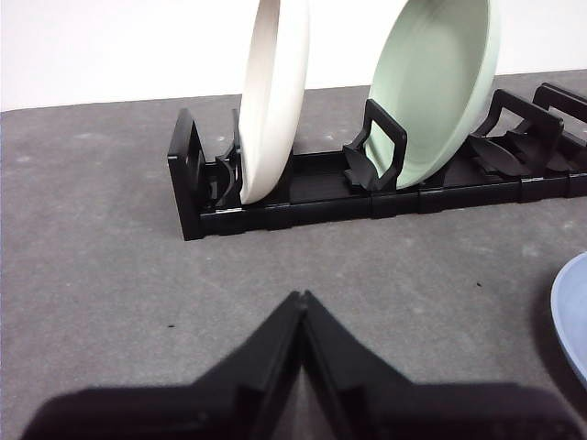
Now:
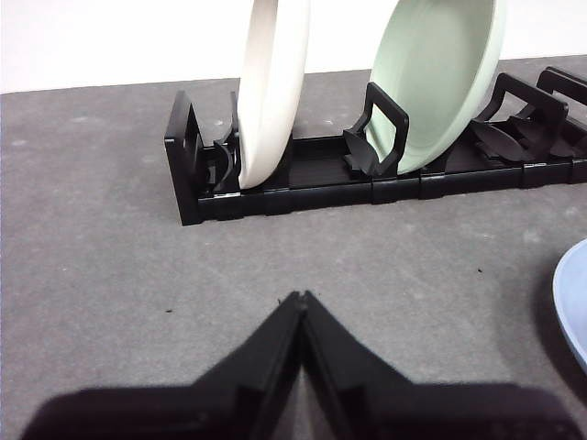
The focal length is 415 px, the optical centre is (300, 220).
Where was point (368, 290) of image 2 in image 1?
[368, 304]
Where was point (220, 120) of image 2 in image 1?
[222, 136]
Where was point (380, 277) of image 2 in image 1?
[380, 291]
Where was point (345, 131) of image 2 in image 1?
[344, 146]
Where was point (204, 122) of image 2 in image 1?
[206, 138]
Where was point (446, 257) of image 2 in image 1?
[445, 271]
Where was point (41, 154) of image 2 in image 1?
[46, 170]
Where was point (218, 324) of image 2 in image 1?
[220, 338]
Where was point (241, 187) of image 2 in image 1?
[242, 202]
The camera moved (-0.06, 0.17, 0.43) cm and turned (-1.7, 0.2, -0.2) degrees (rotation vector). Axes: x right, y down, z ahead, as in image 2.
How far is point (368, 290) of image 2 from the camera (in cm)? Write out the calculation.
Match in image 1: (368, 304)
Lens distortion: small
With the camera's turn undone = (368, 304) rotated by (1.7, -0.2, 0.2) degrees = (366, 291)
Disparity in x = 366 - 368 = -2 px, too small to triangulate
Depth by eye ~ 28.8 cm
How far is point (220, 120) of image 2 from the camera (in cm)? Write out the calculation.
Match in image 1: (222, 136)
Lens distortion: small
With the camera's turn undone = (222, 136) rotated by (1.7, -0.2, 0.2) degrees = (220, 123)
Disparity in y = 123 - 120 = 3 px, too small to triangulate
Depth by eye ~ 55.5 cm
